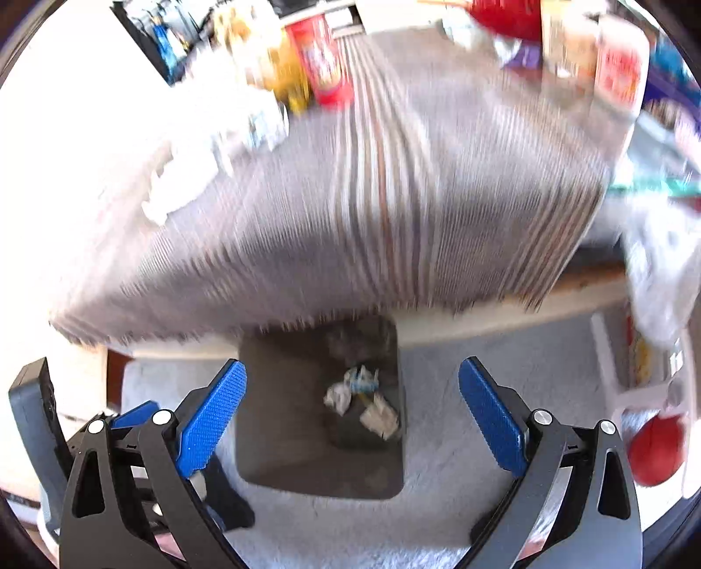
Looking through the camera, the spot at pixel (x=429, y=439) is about 39.6 centimeters away.
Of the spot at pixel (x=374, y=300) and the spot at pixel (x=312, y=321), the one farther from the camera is the spot at pixel (x=312, y=321).
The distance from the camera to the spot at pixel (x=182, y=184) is 20.6 centimeters.
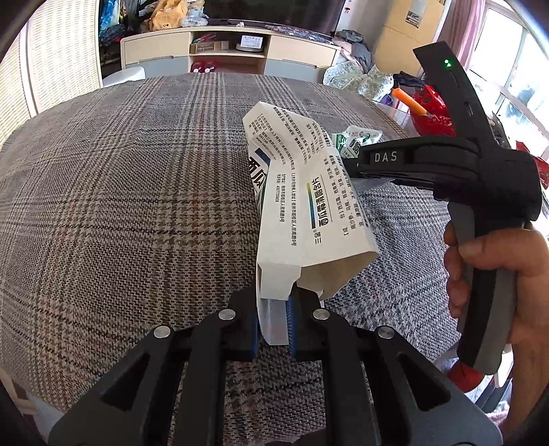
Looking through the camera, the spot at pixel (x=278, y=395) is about 8.9 centimeters away.
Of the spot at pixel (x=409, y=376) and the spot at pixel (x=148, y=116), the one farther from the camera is the spot at pixel (x=148, y=116).
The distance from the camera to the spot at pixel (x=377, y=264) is 15.3 centimeters.
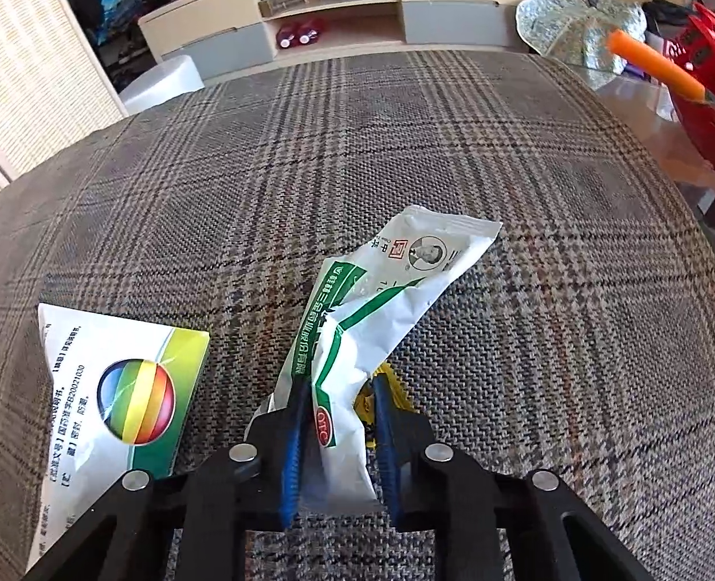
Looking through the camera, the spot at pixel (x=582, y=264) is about 14.5 centimeters away.
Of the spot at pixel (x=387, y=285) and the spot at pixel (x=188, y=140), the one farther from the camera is the spot at pixel (x=188, y=140).
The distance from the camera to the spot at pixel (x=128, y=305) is 16.8 centimeters.
